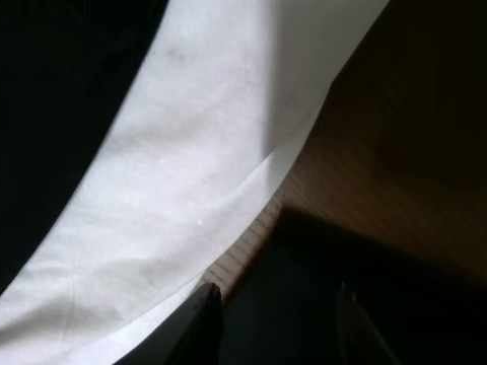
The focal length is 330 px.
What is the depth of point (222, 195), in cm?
13.3
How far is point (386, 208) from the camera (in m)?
0.139
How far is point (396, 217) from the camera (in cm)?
14.1
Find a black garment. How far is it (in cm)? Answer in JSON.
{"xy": [48, 55], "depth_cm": 9.9}
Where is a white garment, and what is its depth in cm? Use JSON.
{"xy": [247, 59], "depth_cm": 10.9}
